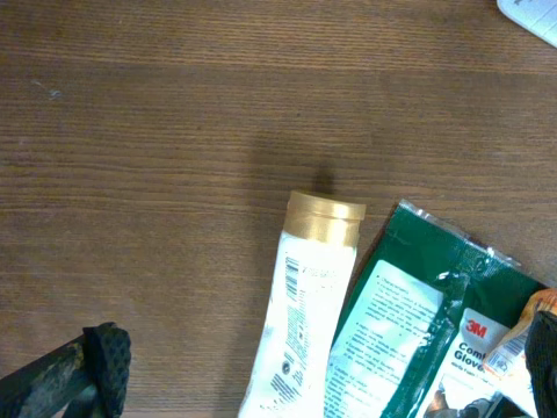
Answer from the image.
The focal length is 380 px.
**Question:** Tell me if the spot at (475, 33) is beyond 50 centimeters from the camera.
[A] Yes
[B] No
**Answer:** B

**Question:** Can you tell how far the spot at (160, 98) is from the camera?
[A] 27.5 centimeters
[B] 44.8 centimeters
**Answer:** A

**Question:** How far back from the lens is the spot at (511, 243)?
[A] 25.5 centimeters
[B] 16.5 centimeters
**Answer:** A

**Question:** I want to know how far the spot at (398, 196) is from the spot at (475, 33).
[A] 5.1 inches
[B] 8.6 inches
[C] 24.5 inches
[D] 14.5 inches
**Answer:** A

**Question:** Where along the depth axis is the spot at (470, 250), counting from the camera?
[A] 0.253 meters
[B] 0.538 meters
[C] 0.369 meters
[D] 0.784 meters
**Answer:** A

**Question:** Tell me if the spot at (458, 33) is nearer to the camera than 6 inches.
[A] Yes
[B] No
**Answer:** B

